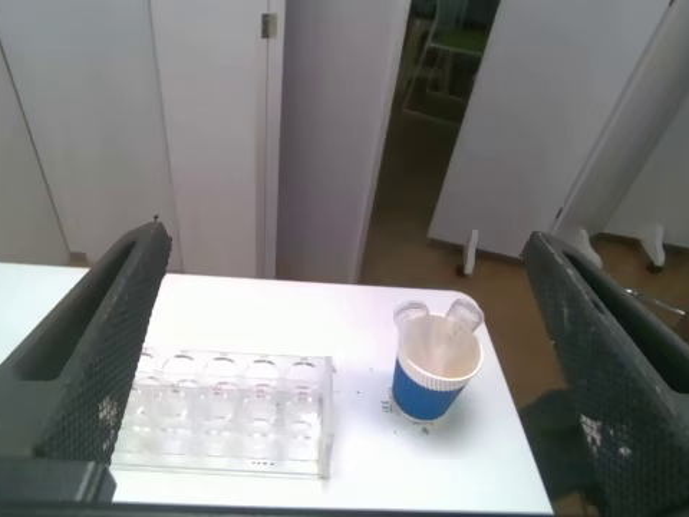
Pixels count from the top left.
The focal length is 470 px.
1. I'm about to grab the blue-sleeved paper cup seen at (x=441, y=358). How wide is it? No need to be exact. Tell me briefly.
Approximately 8 centimeters.
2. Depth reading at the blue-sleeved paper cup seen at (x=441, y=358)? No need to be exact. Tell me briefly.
Estimated at 43 centimeters.
